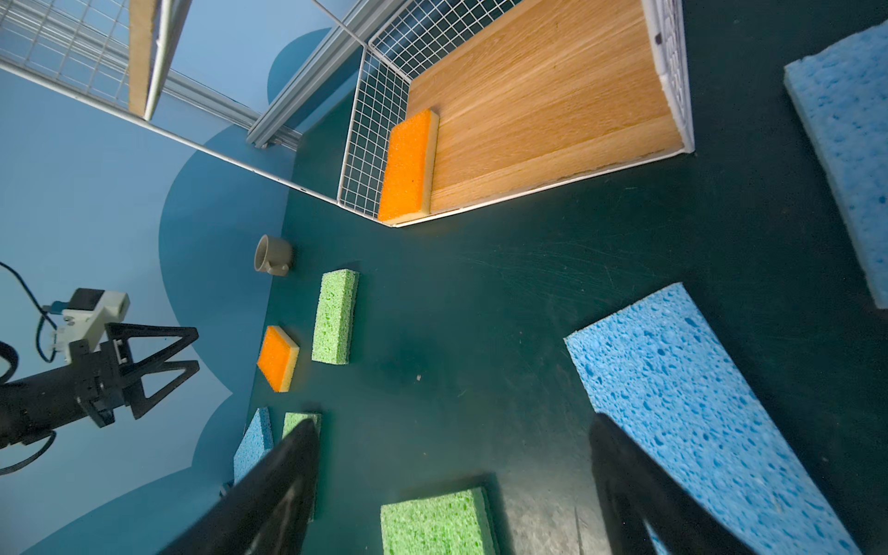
If the blue sponge at x=661, y=378 were nudged slightly leftward in the image, would it get farther sideways from the green sponge at x=331, y=343?
Answer:
no
Which direction, left or right, would a camera pan that heads toward the blue sponge at x=661, y=378?
Answer:
right
In a camera coordinate system whose z axis points into the scene, would the blue sponge at x=661, y=378 sit at a lower z than the green sponge at x=331, y=343?
Answer:
yes
